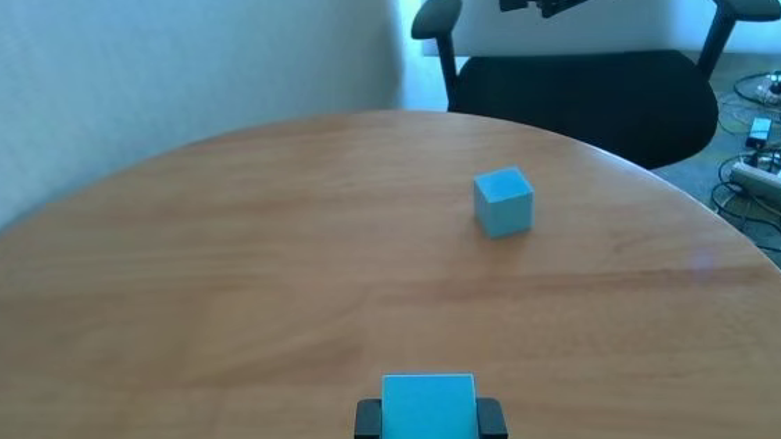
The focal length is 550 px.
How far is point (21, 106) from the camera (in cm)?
45.4
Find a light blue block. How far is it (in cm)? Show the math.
Pixel: (502, 193)
Endpoints: (496, 171), (512, 233)
Span in pixels = sqrt((512 - 496)^2 + (233 - 171)^2) = 64 px
Physical span ≈ 4.2 cm
Depth = focal length * physical span / span in pixels = 550 * 4.2 / 64 = 36.1 cm
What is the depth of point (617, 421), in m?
0.253
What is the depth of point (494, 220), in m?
0.347
